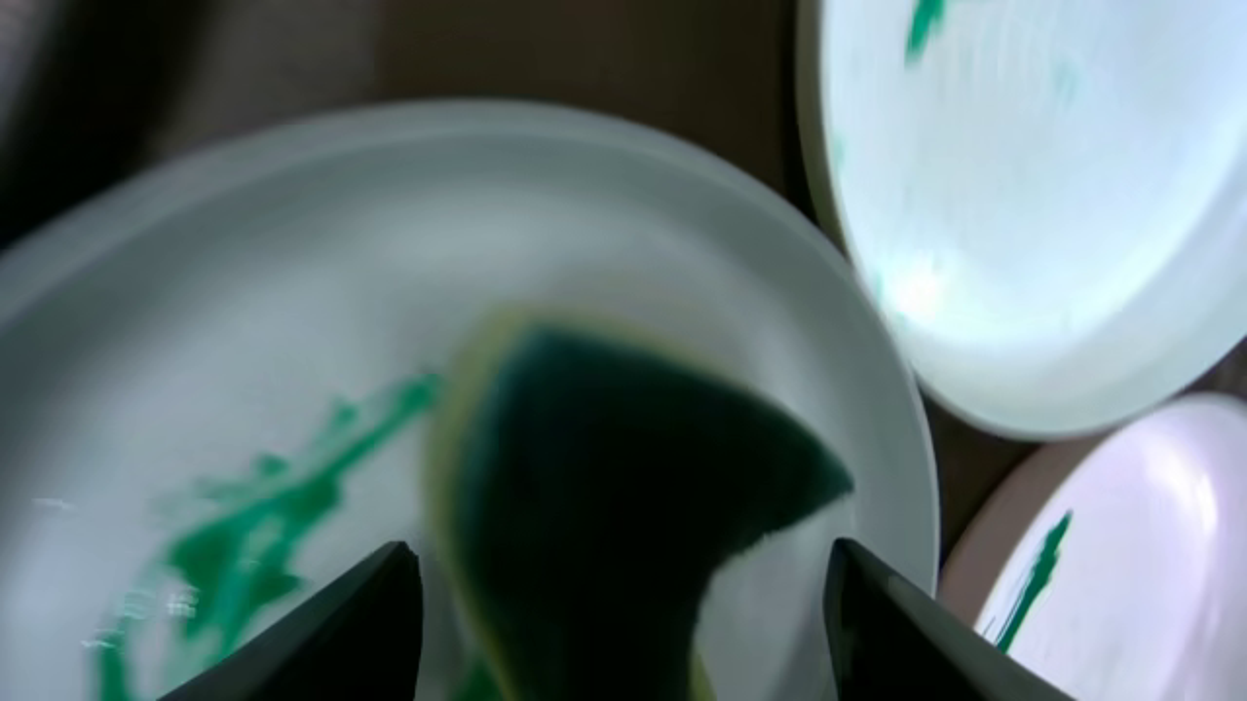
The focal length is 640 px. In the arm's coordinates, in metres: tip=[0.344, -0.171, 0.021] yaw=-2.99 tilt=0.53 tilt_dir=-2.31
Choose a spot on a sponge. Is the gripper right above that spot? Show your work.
Sponge: at (620, 468)
Where the gripper would land: (550, 502)
Offset right in the picture: about 0.015 m
Offset up in the picture: about 0.006 m
Picture right, in the arm's axes = (cos(yaw), sin(yaw)) = (cos(-2.99), sin(-2.99)) = (-0.989, -0.151)
Picture up, in the arm's axes = (-sin(yaw), cos(yaw)) = (0.151, -0.989)
Move = offset right * picture right + offset up * picture up = 0.015 * (-0.989, -0.151) + 0.006 * (0.151, -0.989) = (-0.014, -0.008) m
New position = tip + move = (0.344, -0.171) + (-0.014, -0.008) = (0.330, -0.179) m
Distance to move = sqrt((-0.014)^2 + (-0.008)^2) = 0.016 m
Lined up (within 0.02 m)? 0.016 < 0.02, so yes
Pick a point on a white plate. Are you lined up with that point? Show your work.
White plate: at (275, 279)
Where the gripper would land: (550, 502)
Offset right in the picture: about -0.046 m
Offset up in the picture: about 0.044 m
Picture right, in the arm's axes = (cos(yaw), sin(yaw)) = (cos(-2.99), sin(-2.99)) = (-0.989, -0.151)
Picture up, in the arm's axes = (-sin(yaw), cos(yaw)) = (0.151, -0.989)
Move = offset right * picture right + offset up * picture up = -0.046 * (-0.989, -0.151) + 0.044 * (0.151, -0.989) = (0.052, -0.037) m
New position = tip + move = (0.344, -0.171) + (0.052, -0.037) = (0.396, -0.208) m
Distance to move = sqrt(0.052^2 + (-0.037)^2) = 0.064 m
Lined up (within 0.02 m)? 0.064 >= 0.02, so no
